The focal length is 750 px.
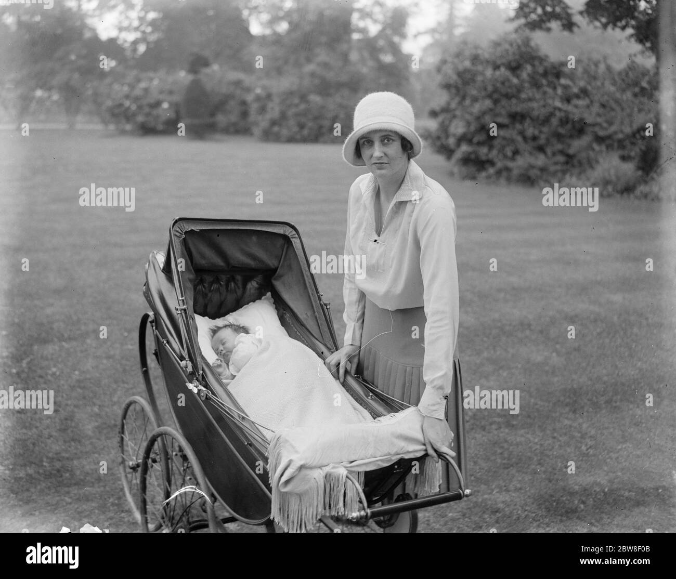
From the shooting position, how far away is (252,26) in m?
12.2

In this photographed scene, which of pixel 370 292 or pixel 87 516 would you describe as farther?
pixel 87 516

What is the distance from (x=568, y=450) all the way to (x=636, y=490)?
51cm

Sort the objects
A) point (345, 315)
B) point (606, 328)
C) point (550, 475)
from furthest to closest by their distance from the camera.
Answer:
point (606, 328) → point (550, 475) → point (345, 315)

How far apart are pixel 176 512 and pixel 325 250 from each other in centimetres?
579

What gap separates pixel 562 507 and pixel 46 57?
935 cm

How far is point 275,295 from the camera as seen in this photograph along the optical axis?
375 centimetres

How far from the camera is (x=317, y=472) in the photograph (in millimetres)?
2248

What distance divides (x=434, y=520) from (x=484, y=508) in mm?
292

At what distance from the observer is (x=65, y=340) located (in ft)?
19.4

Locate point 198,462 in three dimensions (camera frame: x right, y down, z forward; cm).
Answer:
(-52, 65, 282)

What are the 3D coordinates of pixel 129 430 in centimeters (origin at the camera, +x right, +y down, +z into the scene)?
(-126, 85, 454)

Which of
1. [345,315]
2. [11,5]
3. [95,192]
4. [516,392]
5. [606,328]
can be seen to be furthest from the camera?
[95,192]

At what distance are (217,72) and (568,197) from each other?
21.4 feet

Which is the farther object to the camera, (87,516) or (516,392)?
(516,392)

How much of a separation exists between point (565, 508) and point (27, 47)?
29.8 ft

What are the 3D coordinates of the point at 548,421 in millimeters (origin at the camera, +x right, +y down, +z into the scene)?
(1339, 840, 4762)

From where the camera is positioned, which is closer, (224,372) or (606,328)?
(224,372)

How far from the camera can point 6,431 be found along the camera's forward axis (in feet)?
14.2

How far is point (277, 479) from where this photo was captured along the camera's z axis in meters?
2.26

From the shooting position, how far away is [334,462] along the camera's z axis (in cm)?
229

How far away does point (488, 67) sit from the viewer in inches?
487

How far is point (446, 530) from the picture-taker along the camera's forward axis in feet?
11.8
